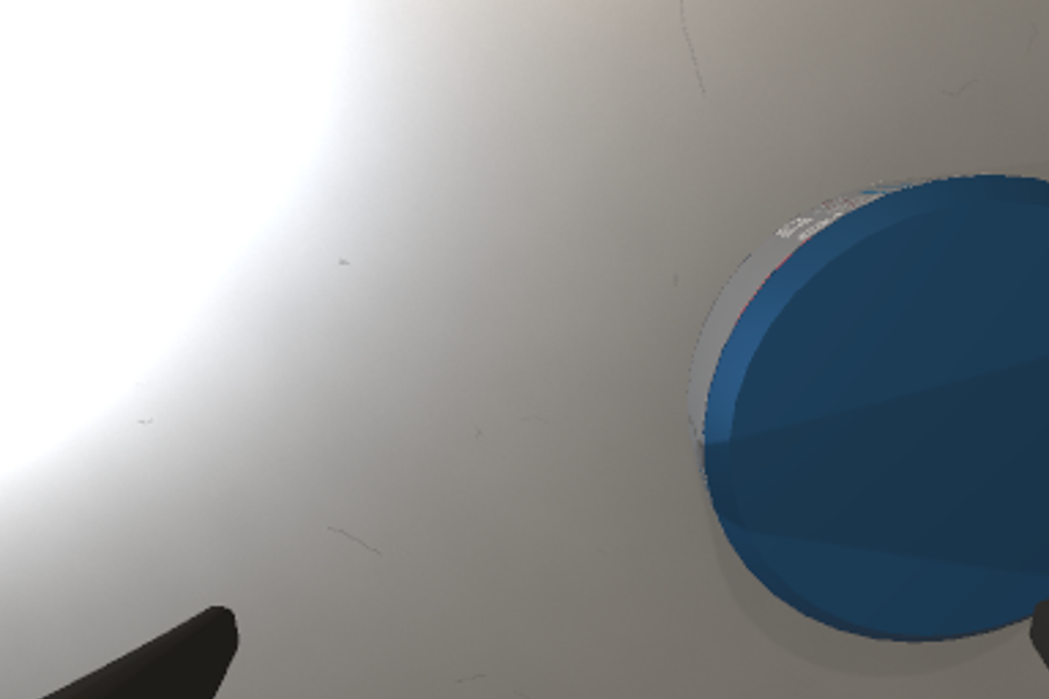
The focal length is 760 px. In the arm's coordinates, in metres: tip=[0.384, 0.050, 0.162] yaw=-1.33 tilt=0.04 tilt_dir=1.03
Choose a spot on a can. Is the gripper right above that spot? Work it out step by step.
Can: at (943, 402)
Spot straight below the gripper: (617, 449)
Offset right in the image ~ 0.054 m
Offset up in the image ~ 0.019 m
Image right, in the arm's axes = (cos(yaw), sin(yaw)) = (cos(-1.33), sin(-1.33)) = (0.238, -0.971)
Image up, in the arm's axes = (-sin(yaw), cos(yaw)) = (0.971, 0.238)
Move = offset right * image right + offset up * image up = 0.054 * (0.238, -0.971) + 0.019 * (0.971, 0.238) = (0.031, -0.048) m
Target = tip + move = (0.384, 0.050) + (0.031, -0.048) = (0.415, 0.002) m
Length of the move = sqrt(0.031**2 + (-0.048)**2) = 0.057 m
Lined up (within 0.02 m)? 0.057 >= 0.02, so no
